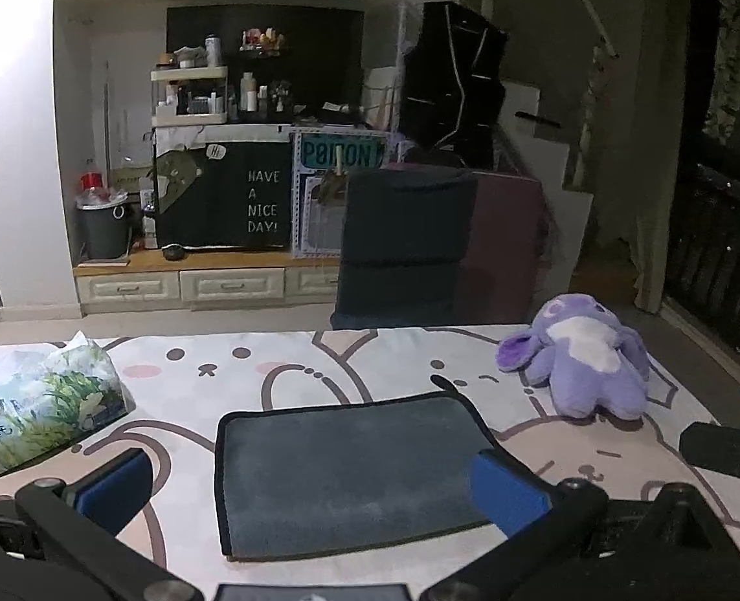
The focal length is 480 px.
farther object (the dark chair located at (x=407, y=244) | the dark grey towel located at (x=346, y=468)) = dark chair
the purple plush toy located at (x=582, y=364) to the tissue pack located at (x=44, y=406) depth separation (centimeters) = 18.7
the spot at (x=606, y=506) vs the spot at (x=417, y=183) nearer = spot at (x=606, y=506)
closest to lens, the spot at (x=460, y=147) or the spot at (x=33, y=547) = spot at (x=33, y=547)
the spot at (x=423, y=11) vs the spot at (x=180, y=464) nearer = spot at (x=180, y=464)
estimated 3D distance, the purple plush toy located at (x=582, y=364) to the dark grey towel located at (x=346, y=468) (centimeters) = 33.2
